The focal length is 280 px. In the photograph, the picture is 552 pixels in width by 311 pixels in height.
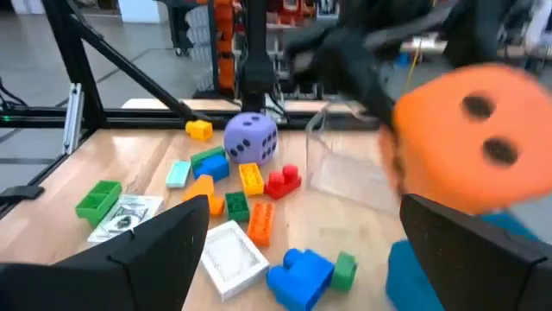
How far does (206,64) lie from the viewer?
8.597 ft

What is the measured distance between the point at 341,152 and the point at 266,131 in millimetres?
180

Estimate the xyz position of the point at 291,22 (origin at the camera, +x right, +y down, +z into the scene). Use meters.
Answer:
(0.097, -0.963, 2.015)

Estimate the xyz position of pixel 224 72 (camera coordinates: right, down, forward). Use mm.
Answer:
(-487, -761, 2560)

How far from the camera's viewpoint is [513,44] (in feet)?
6.865

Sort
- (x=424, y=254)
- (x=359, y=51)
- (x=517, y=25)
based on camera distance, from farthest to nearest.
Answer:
(x=517, y=25) > (x=359, y=51) > (x=424, y=254)

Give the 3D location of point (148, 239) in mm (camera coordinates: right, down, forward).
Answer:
(-32, 20, 68)

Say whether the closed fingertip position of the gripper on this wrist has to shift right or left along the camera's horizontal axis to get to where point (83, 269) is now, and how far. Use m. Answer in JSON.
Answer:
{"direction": "left", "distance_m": 0.044}

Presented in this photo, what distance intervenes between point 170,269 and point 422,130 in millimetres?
148

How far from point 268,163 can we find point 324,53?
367mm

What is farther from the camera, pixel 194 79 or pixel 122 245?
pixel 194 79

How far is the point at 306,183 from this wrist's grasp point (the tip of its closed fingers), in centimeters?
39.7

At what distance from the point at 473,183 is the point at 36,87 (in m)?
3.635

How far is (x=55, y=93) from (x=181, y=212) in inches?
131.44

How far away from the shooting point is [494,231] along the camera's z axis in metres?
0.071

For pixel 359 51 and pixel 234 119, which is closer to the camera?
pixel 359 51

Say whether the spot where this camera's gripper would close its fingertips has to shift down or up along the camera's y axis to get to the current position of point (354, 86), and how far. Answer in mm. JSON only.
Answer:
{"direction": "up", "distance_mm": 68}

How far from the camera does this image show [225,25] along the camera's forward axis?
233.4cm

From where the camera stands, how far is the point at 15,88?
2675 millimetres

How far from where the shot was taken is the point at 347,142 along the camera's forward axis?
632 millimetres

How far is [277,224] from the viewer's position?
419 mm

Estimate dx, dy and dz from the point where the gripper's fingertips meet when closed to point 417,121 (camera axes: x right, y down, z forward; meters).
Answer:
(0.071, -0.039, 0.054)

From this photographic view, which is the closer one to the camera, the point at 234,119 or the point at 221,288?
the point at 221,288

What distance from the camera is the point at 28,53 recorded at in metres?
3.648

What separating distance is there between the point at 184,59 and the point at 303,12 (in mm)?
2286

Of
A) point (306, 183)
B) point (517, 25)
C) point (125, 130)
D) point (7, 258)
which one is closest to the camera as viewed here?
point (7, 258)

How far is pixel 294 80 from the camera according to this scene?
236 mm
